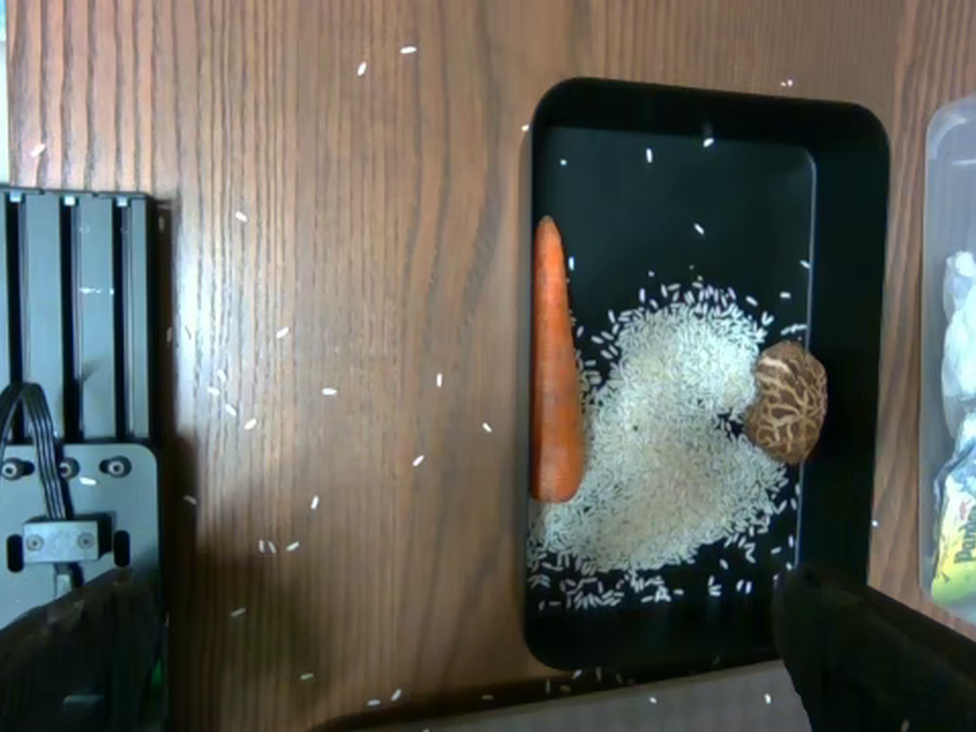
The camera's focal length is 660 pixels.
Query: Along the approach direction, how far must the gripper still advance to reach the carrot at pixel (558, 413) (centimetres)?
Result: roughly 19.8 cm
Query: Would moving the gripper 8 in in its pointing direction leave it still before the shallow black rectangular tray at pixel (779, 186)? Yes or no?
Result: yes
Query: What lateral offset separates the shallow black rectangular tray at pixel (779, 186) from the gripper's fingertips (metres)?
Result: 0.167 m right
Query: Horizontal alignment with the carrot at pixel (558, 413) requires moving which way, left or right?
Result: right
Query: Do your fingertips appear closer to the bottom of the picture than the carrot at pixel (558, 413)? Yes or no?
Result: yes
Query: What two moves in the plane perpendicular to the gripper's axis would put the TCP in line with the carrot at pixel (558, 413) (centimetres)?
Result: 4.3 cm right, 8.3 cm down
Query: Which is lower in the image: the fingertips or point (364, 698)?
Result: point (364, 698)
